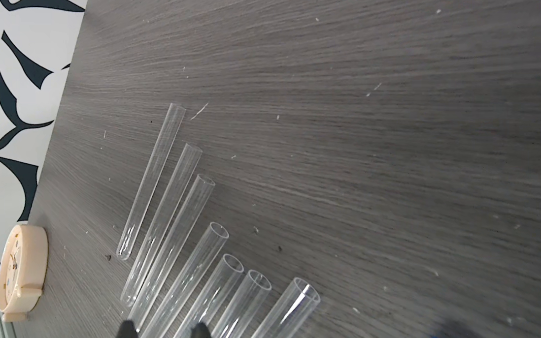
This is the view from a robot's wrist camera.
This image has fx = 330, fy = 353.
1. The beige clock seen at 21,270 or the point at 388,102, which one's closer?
The point at 388,102
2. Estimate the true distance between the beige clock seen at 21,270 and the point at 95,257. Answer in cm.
About 16.8 cm
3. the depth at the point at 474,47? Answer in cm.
About 17.5 cm
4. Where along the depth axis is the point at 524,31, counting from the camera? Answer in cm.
About 16.6 cm
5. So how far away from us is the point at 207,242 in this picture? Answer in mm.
About 252 mm
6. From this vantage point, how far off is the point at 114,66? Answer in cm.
About 42.8 cm
